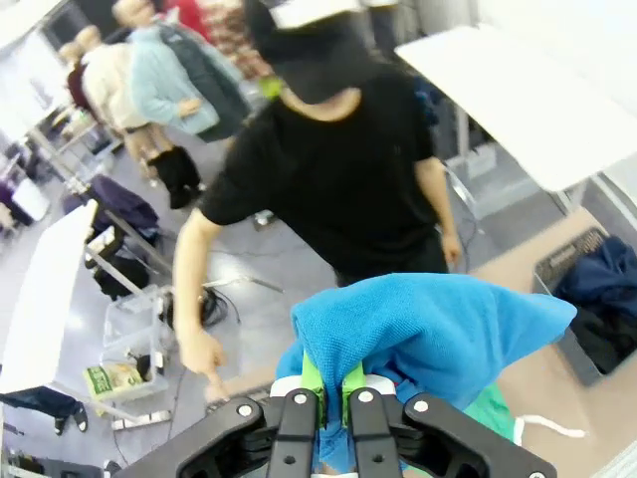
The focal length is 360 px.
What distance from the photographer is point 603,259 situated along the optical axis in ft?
1.95

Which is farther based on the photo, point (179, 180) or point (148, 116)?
point (179, 180)

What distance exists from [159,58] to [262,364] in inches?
65.76

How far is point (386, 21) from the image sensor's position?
2.82 metres

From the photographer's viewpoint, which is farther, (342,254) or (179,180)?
(179,180)

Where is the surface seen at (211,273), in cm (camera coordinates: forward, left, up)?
(244.5, 73.9, -22.2)

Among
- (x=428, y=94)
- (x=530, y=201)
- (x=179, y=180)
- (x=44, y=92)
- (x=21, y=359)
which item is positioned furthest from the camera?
(x=44, y=92)

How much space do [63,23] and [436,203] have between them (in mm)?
5475

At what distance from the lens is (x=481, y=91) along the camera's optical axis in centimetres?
127.8

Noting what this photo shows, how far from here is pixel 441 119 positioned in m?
2.17

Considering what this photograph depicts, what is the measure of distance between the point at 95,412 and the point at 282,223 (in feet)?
6.57

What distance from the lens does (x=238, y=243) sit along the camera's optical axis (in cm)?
252.3

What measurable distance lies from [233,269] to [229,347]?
56.2 cm

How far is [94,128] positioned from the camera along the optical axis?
4420 mm

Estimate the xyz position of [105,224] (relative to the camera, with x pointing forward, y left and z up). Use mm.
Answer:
(2575, 1715, 136)

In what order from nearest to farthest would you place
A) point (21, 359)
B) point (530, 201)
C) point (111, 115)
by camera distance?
point (21, 359), point (530, 201), point (111, 115)

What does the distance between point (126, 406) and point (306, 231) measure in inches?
80.22

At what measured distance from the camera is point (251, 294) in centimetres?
221.2

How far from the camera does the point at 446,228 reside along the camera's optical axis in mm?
1015

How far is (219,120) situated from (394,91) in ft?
4.64

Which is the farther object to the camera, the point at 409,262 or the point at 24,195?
the point at 24,195

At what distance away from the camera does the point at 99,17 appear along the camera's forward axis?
3648mm

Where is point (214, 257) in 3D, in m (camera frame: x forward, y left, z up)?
(2.529, 0.740, -0.115)
